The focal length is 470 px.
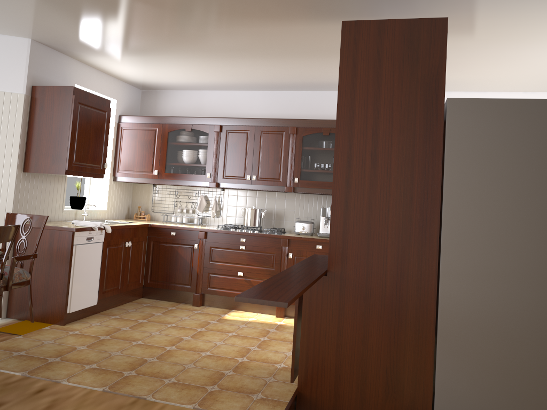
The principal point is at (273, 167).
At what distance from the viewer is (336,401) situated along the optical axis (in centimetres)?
249

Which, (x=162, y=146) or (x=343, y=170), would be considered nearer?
(x=343, y=170)

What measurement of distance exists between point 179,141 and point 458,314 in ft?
12.1

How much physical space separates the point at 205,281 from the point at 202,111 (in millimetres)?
2053

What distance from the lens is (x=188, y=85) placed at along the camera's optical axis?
5.56 metres

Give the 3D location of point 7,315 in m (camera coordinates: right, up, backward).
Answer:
(-2.29, -1.27, -4.07)

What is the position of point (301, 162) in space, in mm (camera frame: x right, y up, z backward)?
(293, 49, -4929)

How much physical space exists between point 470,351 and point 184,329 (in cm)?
250

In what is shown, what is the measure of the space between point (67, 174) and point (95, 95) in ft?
2.65

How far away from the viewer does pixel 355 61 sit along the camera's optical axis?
8.61ft

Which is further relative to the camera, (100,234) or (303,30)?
(100,234)

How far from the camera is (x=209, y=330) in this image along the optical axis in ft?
13.3

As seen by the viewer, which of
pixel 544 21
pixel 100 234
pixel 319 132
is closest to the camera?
pixel 544 21

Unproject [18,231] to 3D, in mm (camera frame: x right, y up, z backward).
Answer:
(-2215, -564, -4110)

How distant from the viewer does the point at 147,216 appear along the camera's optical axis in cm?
566

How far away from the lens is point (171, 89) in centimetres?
585

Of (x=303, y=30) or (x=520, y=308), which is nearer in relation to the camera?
(x=520, y=308)

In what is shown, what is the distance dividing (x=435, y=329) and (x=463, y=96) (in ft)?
10.7

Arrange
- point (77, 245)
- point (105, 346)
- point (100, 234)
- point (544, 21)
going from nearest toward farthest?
point (544, 21)
point (105, 346)
point (77, 245)
point (100, 234)

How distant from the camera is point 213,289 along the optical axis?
494 centimetres

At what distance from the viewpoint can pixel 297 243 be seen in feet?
15.6

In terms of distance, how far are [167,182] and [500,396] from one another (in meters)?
3.91

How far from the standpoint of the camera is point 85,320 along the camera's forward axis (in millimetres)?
4143
